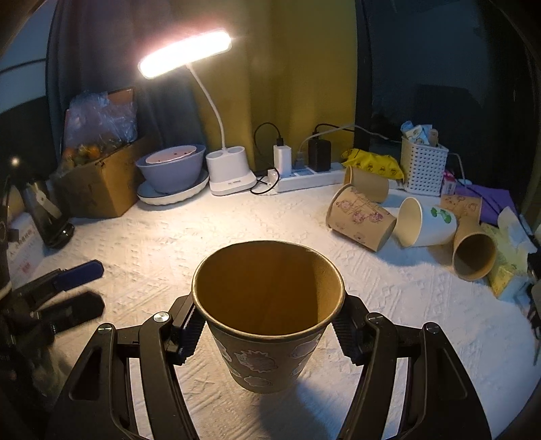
Comparing how far the lamp near <186, 52> and the cup near <267, 315> are from the camera, the farther is the lamp.
The z-distance from the camera to pixel <242, 197> is 414mm.
Measured in 3D, the distance from the lamp near <186, 52> to pixel <125, 215> is 342mm.
